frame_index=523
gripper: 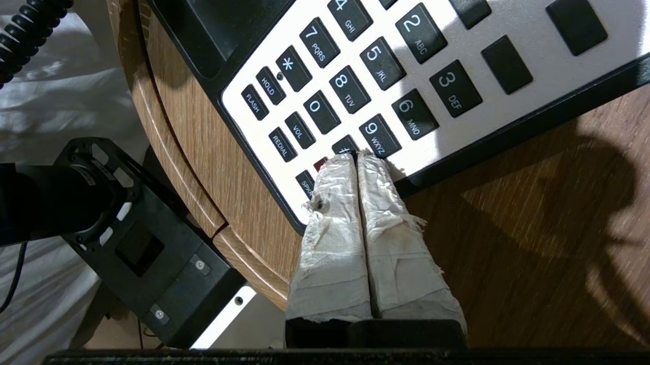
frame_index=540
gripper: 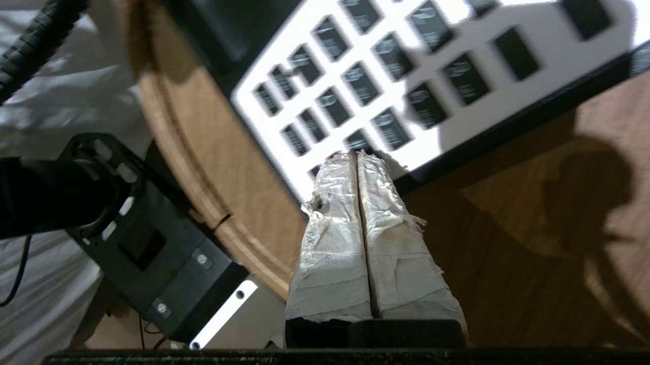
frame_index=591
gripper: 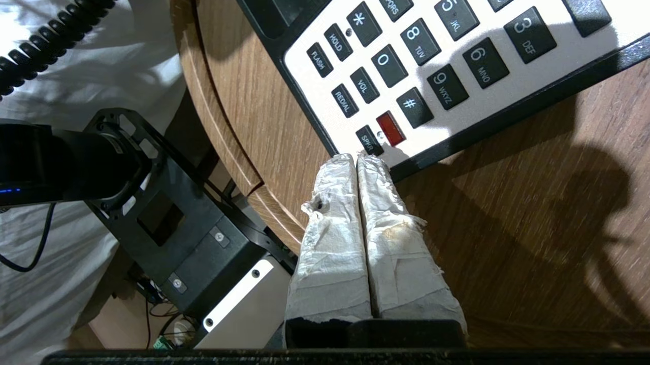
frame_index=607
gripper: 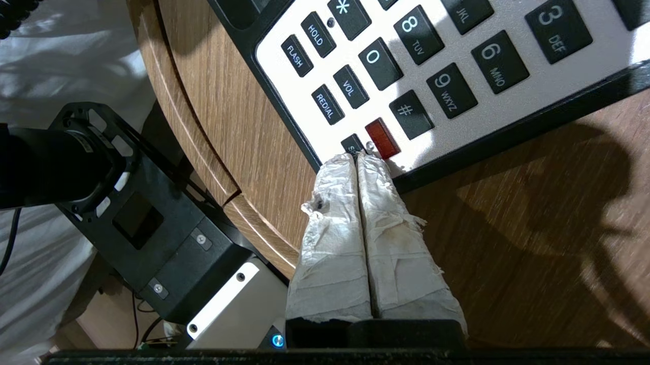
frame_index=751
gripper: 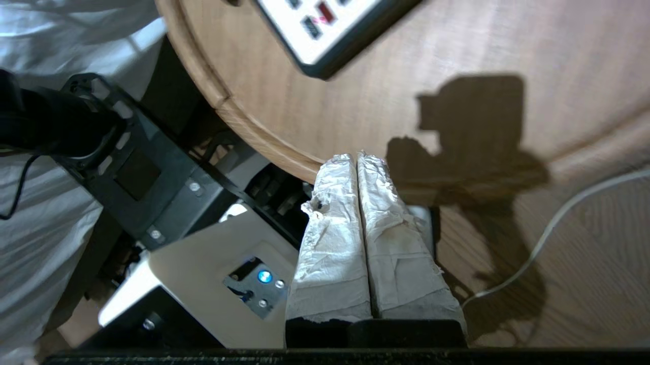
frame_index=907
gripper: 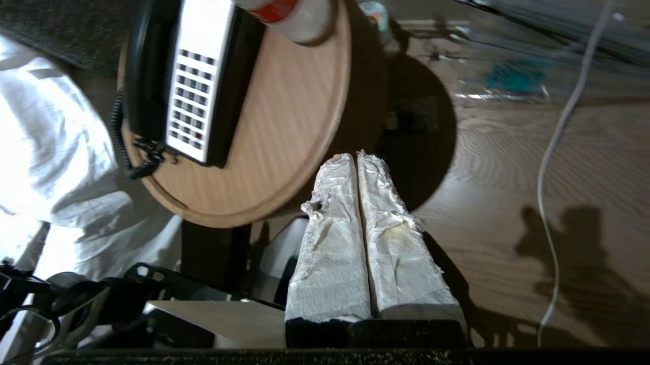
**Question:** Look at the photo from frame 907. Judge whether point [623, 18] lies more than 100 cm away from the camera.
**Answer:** No

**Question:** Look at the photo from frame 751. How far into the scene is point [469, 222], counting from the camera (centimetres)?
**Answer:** Approximately 77.4 cm

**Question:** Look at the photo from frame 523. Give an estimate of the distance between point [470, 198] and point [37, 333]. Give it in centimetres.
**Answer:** Approximately 120.1 cm

